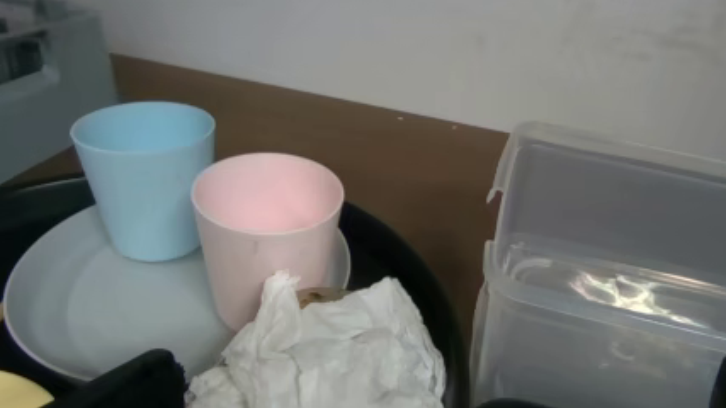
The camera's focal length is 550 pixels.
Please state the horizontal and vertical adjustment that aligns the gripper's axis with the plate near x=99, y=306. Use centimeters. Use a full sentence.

It's 20.0 cm to the left and 12.7 cm down in the gripper's frame.

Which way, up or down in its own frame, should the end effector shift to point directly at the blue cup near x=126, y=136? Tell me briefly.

Move the gripper down.

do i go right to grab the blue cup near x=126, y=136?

no

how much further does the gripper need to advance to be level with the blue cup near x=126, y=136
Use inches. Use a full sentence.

The approach depth from the fingertips to the blue cup near x=126, y=136 is about 9.8 in.

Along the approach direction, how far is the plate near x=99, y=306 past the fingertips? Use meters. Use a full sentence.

Along where the gripper points, the separation between its tips and the plate near x=99, y=306 is 0.183 m.

